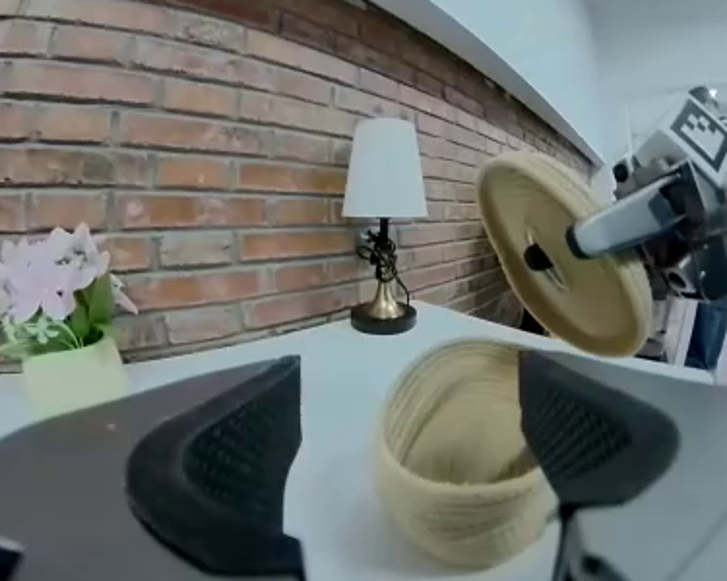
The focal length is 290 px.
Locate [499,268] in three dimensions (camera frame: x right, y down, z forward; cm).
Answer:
(52.3, -7.1, 106.1)

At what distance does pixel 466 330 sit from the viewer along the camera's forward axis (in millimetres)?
550

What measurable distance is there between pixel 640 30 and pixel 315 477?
11.458 ft

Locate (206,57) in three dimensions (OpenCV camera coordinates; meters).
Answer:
(-0.268, -0.350, 0.347)

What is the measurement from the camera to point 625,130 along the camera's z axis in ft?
5.557

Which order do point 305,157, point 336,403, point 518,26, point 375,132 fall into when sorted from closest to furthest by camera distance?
point 336,403 < point 375,132 < point 305,157 < point 518,26

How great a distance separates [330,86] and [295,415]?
1.937 ft

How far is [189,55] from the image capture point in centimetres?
33.2

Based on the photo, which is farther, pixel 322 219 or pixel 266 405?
pixel 322 219

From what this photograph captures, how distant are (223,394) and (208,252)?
17.32 inches

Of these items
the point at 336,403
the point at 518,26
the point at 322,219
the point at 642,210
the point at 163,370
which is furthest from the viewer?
the point at 518,26

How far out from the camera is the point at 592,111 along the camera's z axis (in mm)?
1387

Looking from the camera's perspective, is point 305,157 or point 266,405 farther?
point 305,157

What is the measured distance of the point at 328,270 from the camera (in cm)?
59.2

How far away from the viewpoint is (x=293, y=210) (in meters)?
0.515

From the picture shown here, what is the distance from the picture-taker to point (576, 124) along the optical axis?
3.766 feet

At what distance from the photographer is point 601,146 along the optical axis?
1693 mm

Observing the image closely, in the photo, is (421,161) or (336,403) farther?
(421,161)

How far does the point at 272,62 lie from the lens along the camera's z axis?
16.14 inches

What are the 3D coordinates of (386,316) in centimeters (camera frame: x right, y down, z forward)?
(4.3, 5.0, 56.2)

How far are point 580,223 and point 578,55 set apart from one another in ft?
6.852

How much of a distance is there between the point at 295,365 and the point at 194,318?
0.439 meters

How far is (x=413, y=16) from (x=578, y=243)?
0.673 metres
